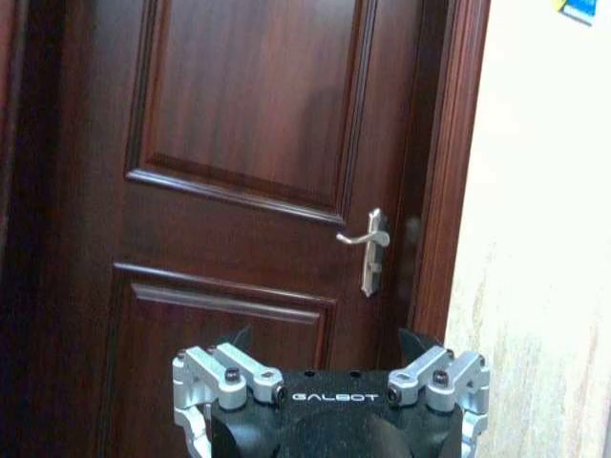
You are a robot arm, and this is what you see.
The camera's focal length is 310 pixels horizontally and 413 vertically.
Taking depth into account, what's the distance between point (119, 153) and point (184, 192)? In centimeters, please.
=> around 12.5 cm
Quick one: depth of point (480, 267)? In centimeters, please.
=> around 64.9 cm
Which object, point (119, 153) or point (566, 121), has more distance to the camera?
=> point (566, 121)
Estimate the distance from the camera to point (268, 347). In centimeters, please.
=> around 67.3 cm
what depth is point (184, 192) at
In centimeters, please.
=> around 61.2 cm
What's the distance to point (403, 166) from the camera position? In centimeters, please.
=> around 69.1 cm
